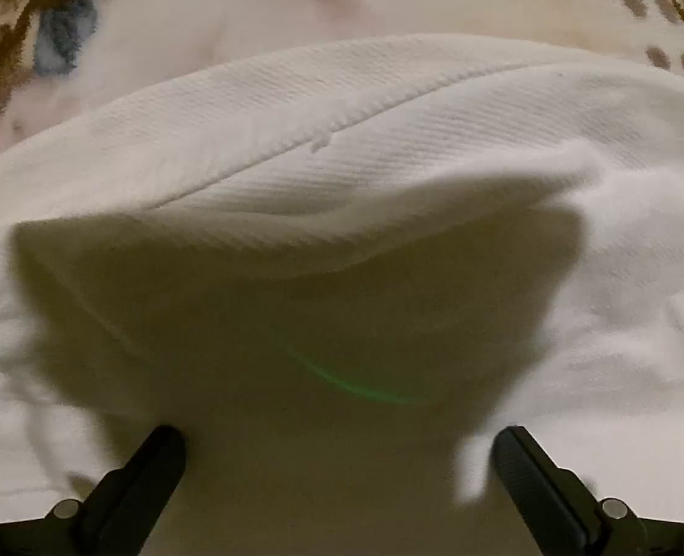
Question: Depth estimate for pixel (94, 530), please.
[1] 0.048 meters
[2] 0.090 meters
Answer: [1]

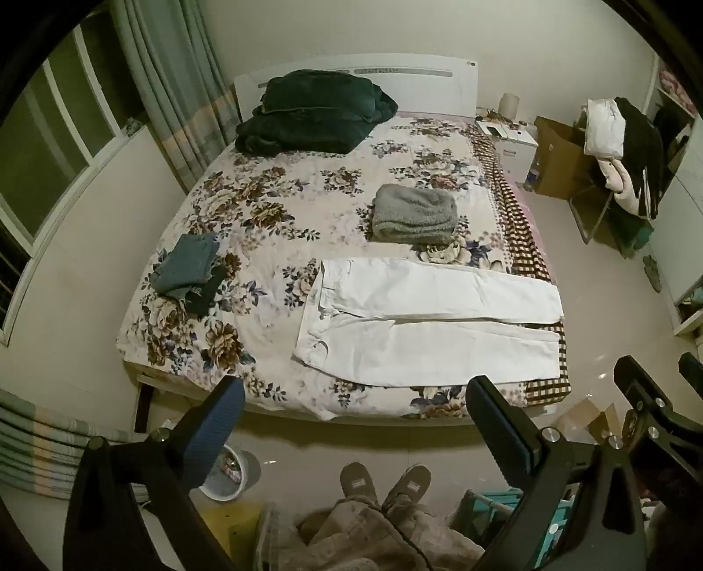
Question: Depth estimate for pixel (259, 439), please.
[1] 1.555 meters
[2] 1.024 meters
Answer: [2]

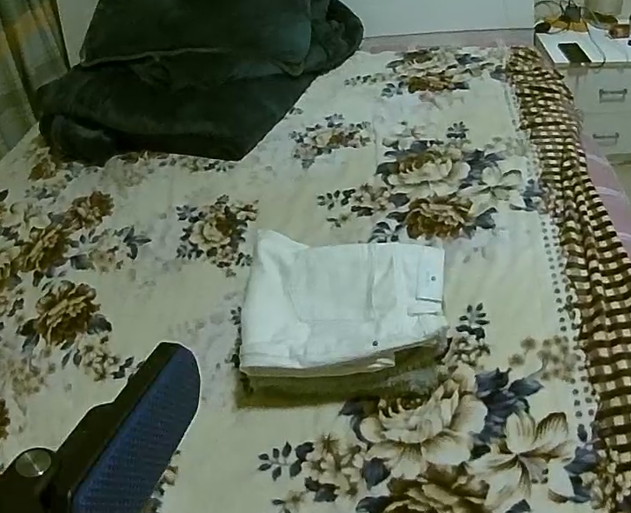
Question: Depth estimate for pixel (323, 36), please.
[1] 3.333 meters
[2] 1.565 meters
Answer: [2]

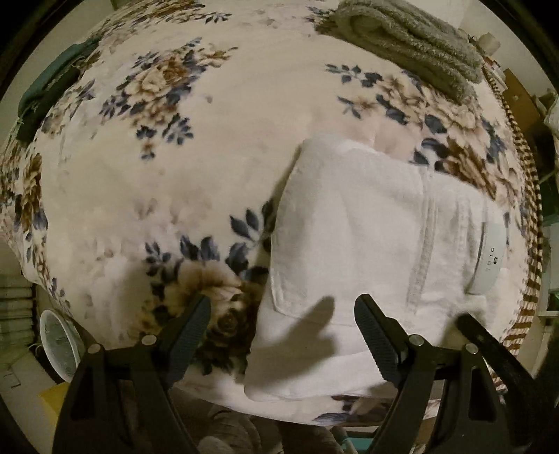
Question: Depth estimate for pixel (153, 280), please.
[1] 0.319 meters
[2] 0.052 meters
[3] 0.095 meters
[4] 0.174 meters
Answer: [4]

